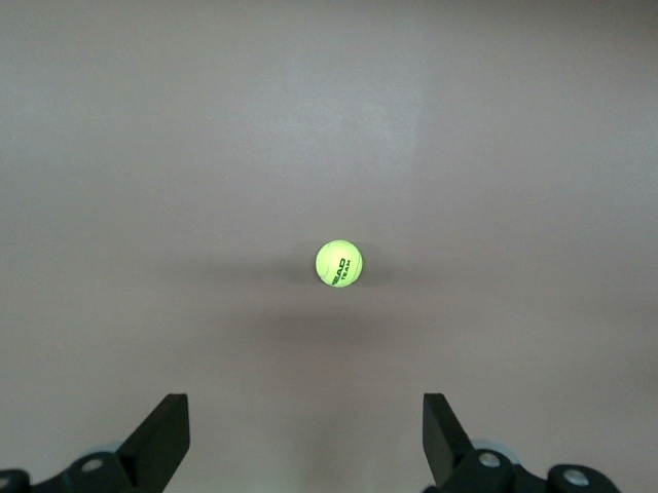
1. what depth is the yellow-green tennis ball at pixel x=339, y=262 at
Roughly 58.3 cm.
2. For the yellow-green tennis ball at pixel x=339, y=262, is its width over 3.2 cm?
Yes
